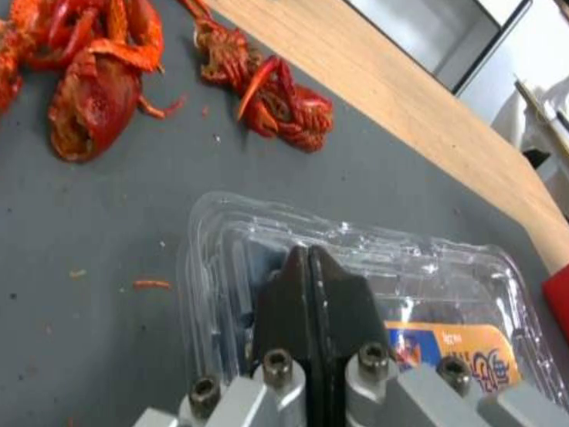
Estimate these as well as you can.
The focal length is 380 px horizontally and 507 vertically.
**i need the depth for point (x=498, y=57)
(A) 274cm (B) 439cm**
(A)

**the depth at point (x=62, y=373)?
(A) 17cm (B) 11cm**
(B)

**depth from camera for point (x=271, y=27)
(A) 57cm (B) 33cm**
(B)

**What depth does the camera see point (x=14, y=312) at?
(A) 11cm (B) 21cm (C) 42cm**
(A)

